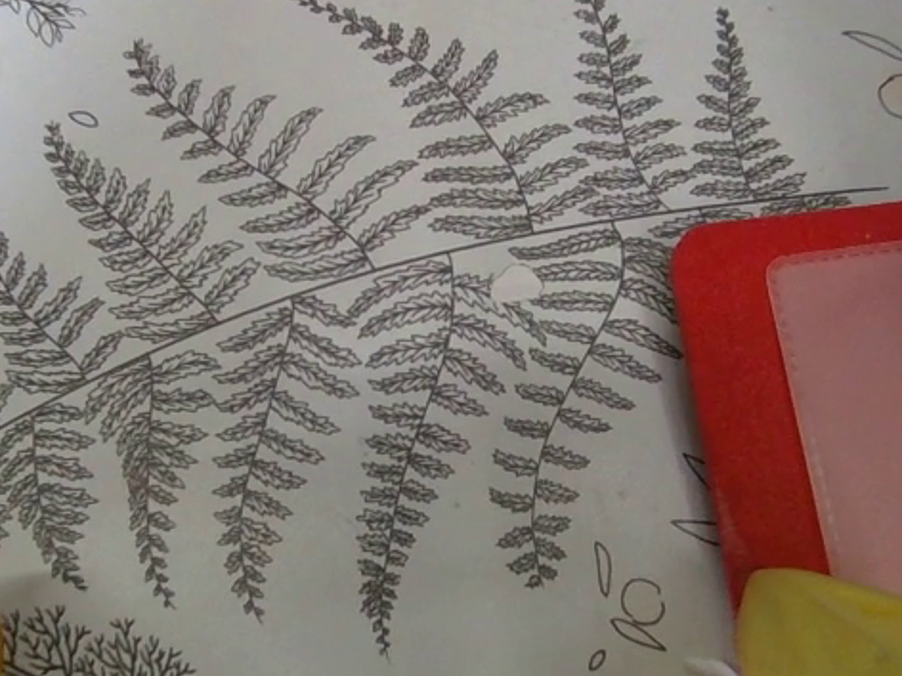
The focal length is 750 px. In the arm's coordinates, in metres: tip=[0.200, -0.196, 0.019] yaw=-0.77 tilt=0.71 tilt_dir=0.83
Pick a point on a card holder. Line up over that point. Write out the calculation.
Card holder: pixel (866, 314)
Where the gripper would land: (368, 609)
Gap right in the picture ≈ 0.071 m
Gap up in the picture ≈ 0.039 m
Picture right, in the arm's axes = (cos(yaw), sin(yaw)) = (cos(-0.77), sin(-0.77)) = (0.718, -0.696)
Picture up, in the arm's axes = (-sin(yaw), cos(yaw)) = (0.696, 0.718)
Move = gap right × picture right + gap up × picture up = 0.071 × (0.718, -0.696) + 0.039 × (0.696, 0.718) = (0.078, -0.021) m
New position = tip + move = (0.200, -0.196) + (0.078, -0.021) = (0.278, -0.217) m
Length of the move = √(0.078² + (-0.021)²) = 0.081 m
Lined up to begin with (within 0.02 m)? 0.081 ≥ 0.02, so no
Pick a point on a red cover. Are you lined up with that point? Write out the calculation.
Red cover: pixel (721, 260)
Where the gripper would land: (368, 609)
Gap right in the picture ≈ 0.051 m
Gap up in the picture ≈ 0.047 m
Picture right, in the arm's axes = (cos(yaw), sin(yaw)) = (cos(-0.77), sin(-0.77)) = (0.718, -0.696)
Picture up, in the arm's axes = (-sin(yaw), cos(yaw)) = (0.696, 0.718)
Move = gap right × picture right + gap up × picture up = 0.051 × (0.718, -0.696) + 0.047 × (0.696, 0.718) = (0.069, -0.002) m
New position = tip + move = (0.200, -0.196) + (0.069, -0.002) = (0.269, -0.198) m
Length of the move = √(0.069² + (-0.002)²) = 0.069 m
Lined up (within 0.02 m)? 0.069 ≥ 0.02, so no
